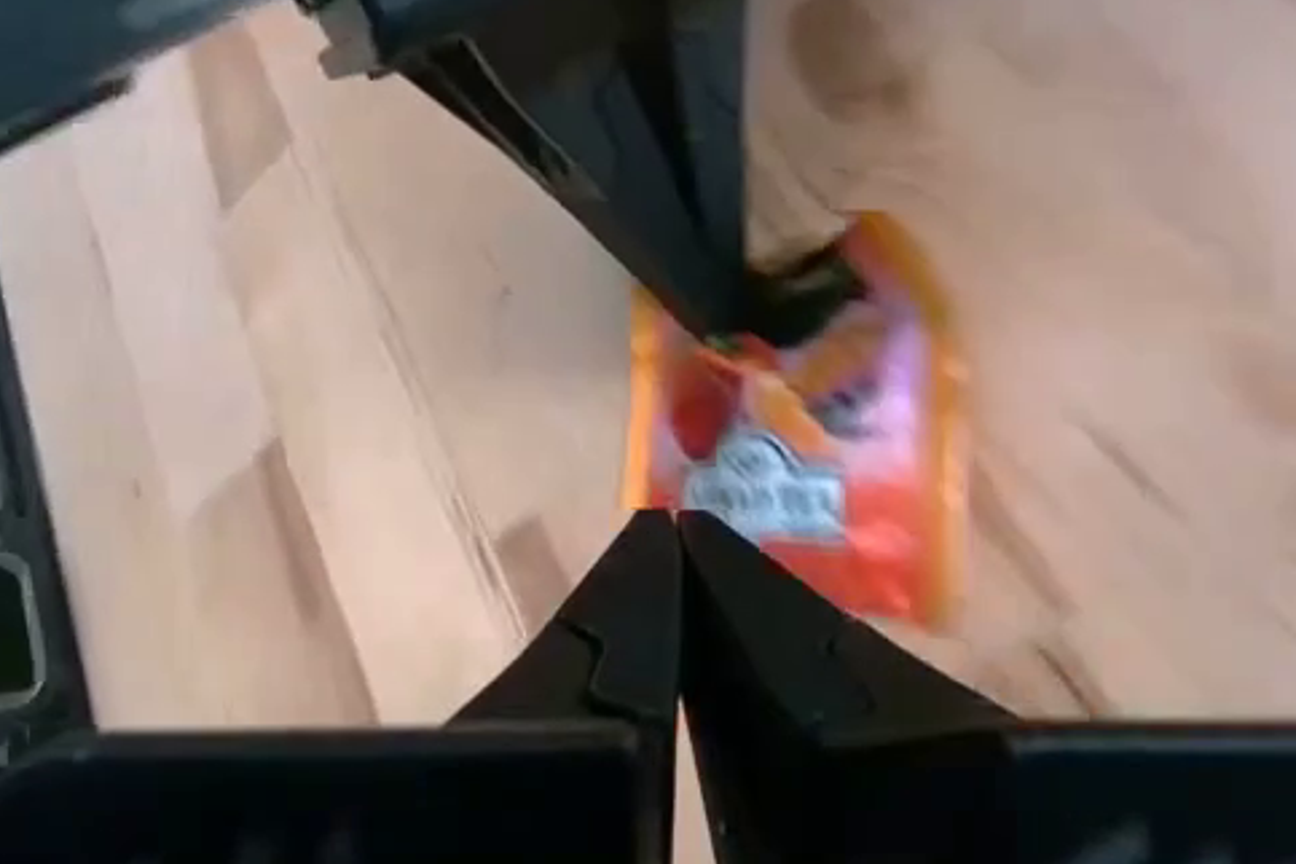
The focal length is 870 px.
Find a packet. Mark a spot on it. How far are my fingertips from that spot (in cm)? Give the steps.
Where the fingertips would meet: pixel (689, 541), depth: about 10.9 cm
Packet: pixel (798, 441), depth: about 15.1 cm
Ahead = object depth - fingertip depth = 15.1 - 10.9 = 4.2 cm
Right of the fingertips: about 2.3 cm
Down from the fingertips: about -1.0 cm
Total distance = sqrt(ahead^2 + right^2 + down^2) = sqrt(4.2^2 + 2.3^2 + (-1.0)^2) = 4.9 cm
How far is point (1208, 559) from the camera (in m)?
0.121
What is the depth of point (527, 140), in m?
0.148
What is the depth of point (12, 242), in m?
0.297
